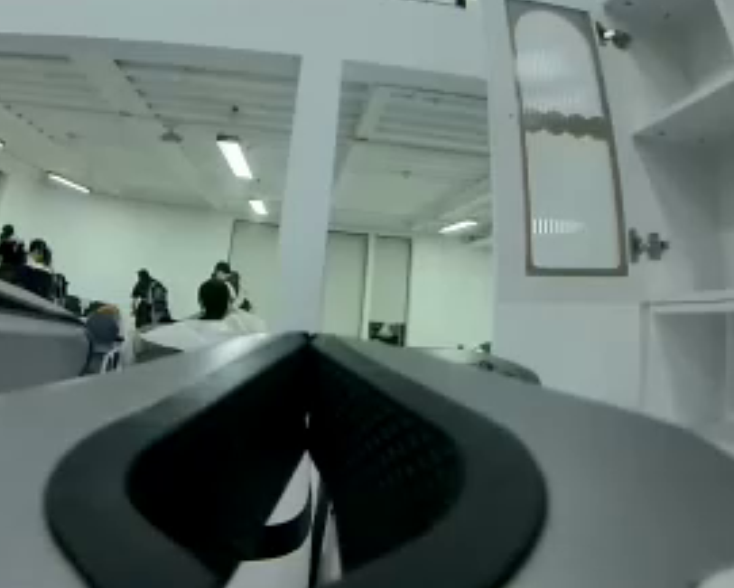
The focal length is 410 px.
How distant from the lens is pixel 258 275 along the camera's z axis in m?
5.658

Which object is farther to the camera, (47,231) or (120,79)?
(47,231)

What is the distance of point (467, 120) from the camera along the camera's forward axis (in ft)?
9.191

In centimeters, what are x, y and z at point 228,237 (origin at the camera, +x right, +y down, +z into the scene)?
(-196.1, -74.0, 563.8)

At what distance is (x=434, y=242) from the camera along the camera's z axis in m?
6.483

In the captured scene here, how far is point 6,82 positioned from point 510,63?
12.808 ft

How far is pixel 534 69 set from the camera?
2.217 ft

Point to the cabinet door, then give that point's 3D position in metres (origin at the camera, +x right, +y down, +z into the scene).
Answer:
[567,136], at (0.378, -0.262, 0.686)

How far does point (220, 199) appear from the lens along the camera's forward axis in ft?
17.004

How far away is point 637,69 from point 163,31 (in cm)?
198.2

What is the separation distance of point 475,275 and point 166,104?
17.316 feet

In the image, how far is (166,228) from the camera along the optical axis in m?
5.497

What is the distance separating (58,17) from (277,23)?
4.097 ft

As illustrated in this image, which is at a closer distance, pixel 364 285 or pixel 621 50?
pixel 621 50

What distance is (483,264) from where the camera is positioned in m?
6.657

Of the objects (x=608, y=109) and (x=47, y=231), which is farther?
(x=47, y=231)

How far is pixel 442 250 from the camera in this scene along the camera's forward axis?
256.45 inches

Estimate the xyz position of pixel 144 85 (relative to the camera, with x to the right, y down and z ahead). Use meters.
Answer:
(-1.626, -1.424, 2.406)
